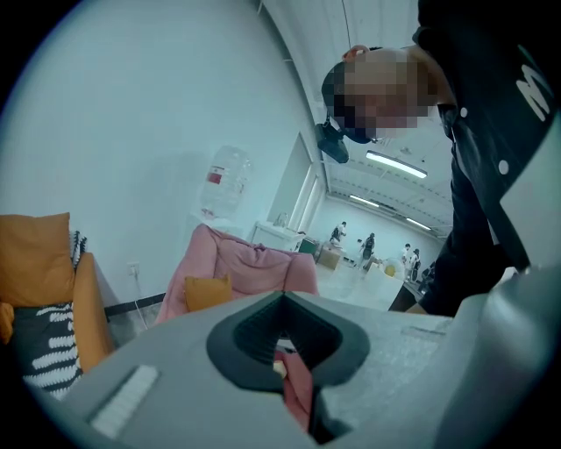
- distance camera to point (381,188): 11.2 feet
- the pink seat near (236,263) camera range: 1.9 feet
- which farther point (350,236) or point (269,229): Point (350,236)
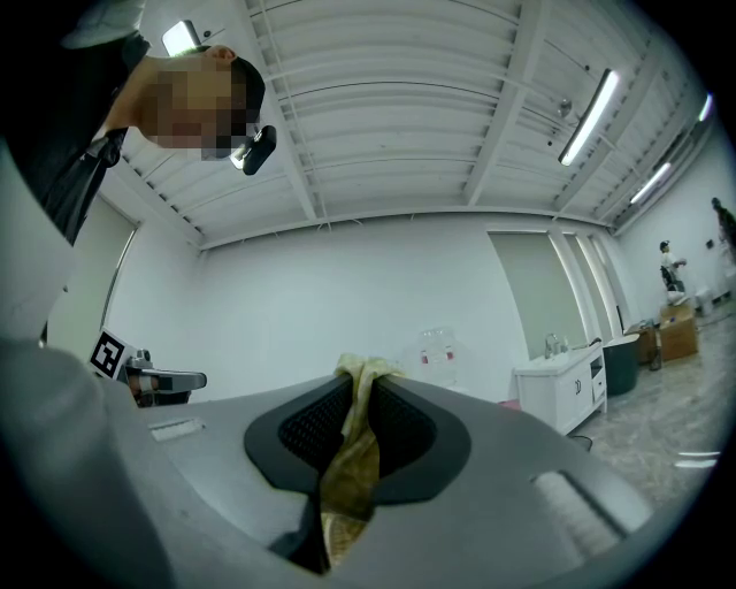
- distance camera to point (306,375): 4.8 feet
- point (492,292) camera range: 5.3 feet
- which farther point (221,244) or point (396,312): Point (221,244)
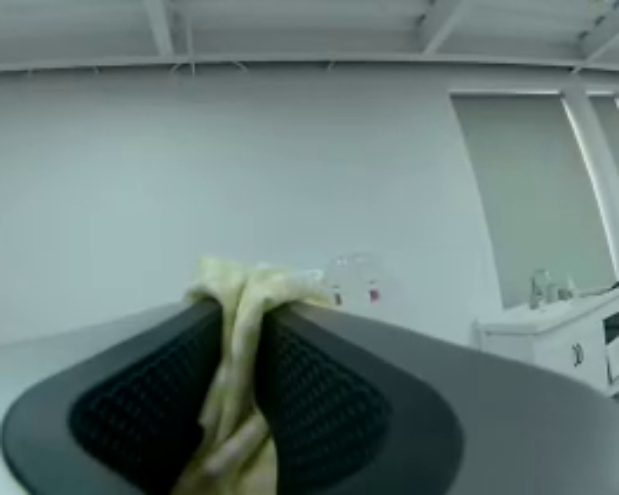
- distance camera to point (434,15): 6.8 feet
- point (242,43) camera range: 6.8 feet
- which farther point (73,306) or point (409,83): Point (409,83)
